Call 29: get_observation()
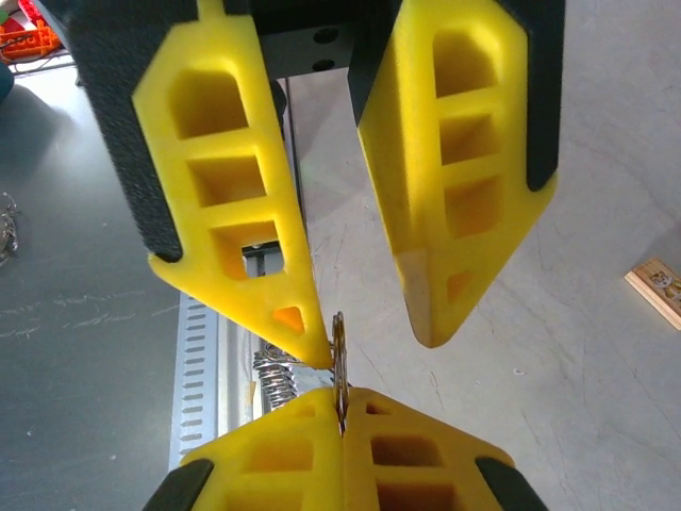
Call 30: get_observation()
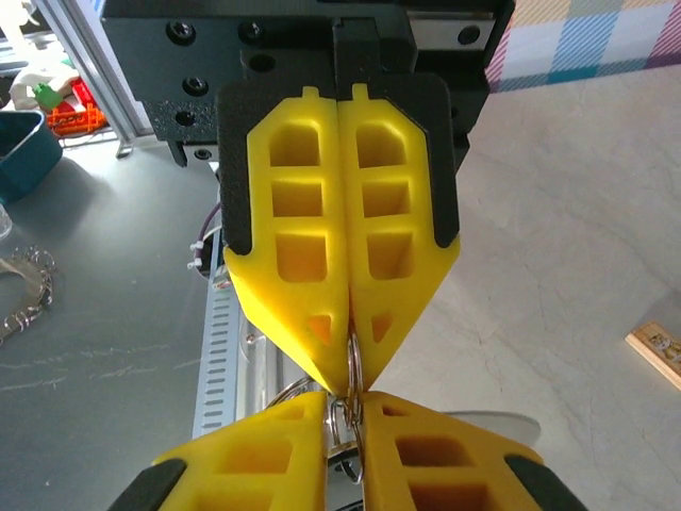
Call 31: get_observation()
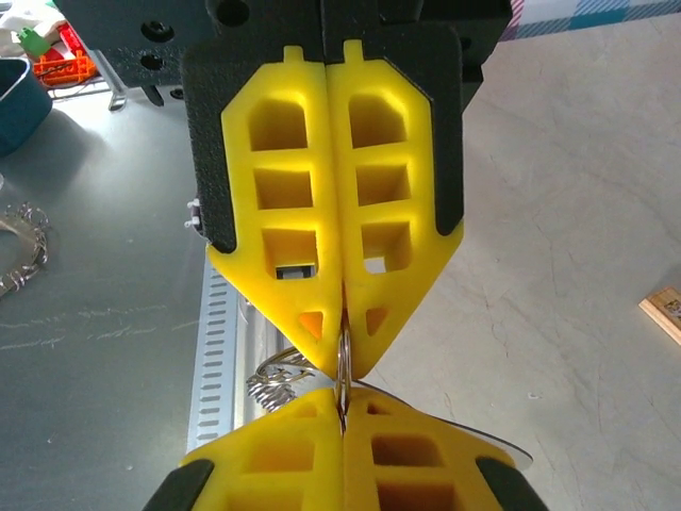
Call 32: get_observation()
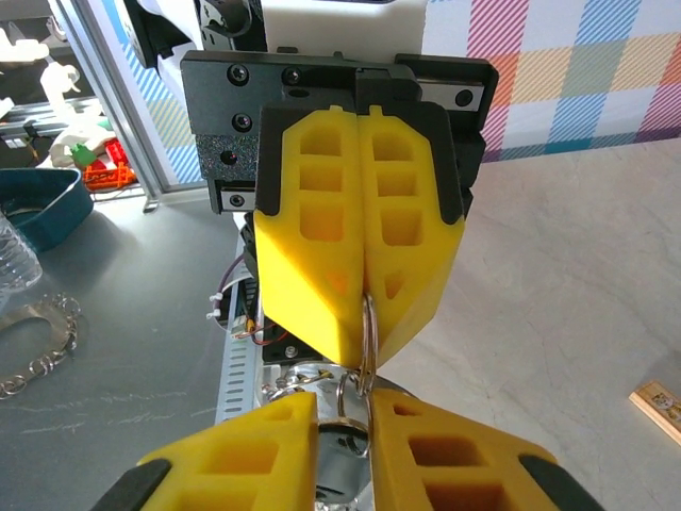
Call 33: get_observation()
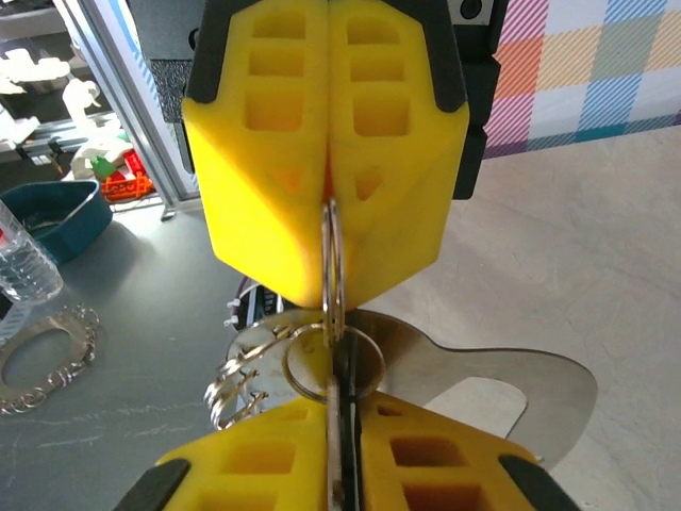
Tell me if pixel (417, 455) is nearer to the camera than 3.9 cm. no
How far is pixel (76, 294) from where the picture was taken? 61.7 cm
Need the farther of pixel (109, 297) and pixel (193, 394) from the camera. pixel (109, 297)
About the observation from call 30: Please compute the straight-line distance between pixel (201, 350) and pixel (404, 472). 41.9 cm
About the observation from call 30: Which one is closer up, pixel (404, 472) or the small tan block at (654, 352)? pixel (404, 472)
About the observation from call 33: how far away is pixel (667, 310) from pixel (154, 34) 53.0 cm
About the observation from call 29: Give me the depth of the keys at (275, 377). 36.5 cm
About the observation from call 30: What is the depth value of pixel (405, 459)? 7.1 cm
